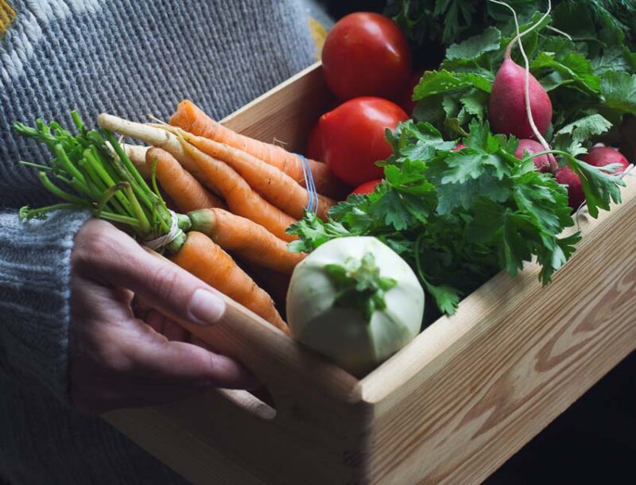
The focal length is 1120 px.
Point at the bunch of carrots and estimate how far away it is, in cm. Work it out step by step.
Pixel: (196, 188)
Edge pixels: (15, 126), (304, 255)
Span in pixels = sqrt((304 - 15)^2 + (255 - 126)^2) = 316 px
Real span: about 19.7 cm
Depth = focal length * real span / span in pixels = 1120 * 19.7 / 316 = 69.8 cm
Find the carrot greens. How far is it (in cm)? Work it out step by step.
Pixel: (98, 181)
Edge pixels: (17, 122), (182, 240)
Span in pixels = sqrt((182 - 17)^2 + (240 - 122)^2) = 203 px
Real span: about 11.5 cm
Depth = focal length * real span / span in pixels = 1120 * 11.5 / 203 = 63.4 cm
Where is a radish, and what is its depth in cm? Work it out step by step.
Pixel: (515, 103)
Edge pixels: (506, 49), (529, 137)
Span in pixels = sqrt((529 - 506)^2 + (137 - 49)^2) = 91 px
Real span: about 5.6 cm
Depth = focal length * real span / span in pixels = 1120 * 5.6 / 91 = 68.9 cm
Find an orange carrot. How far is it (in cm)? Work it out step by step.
Pixel: (257, 149)
Edge pixels: (176, 110), (347, 192)
Span in pixels = sqrt((347 - 176)^2 + (192 - 110)^2) = 190 px
Real span: about 12.8 cm
Depth = focal length * real span / span in pixels = 1120 * 12.8 / 190 = 75.5 cm
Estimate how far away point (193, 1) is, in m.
0.772
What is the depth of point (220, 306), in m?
0.585
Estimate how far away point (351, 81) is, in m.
0.792
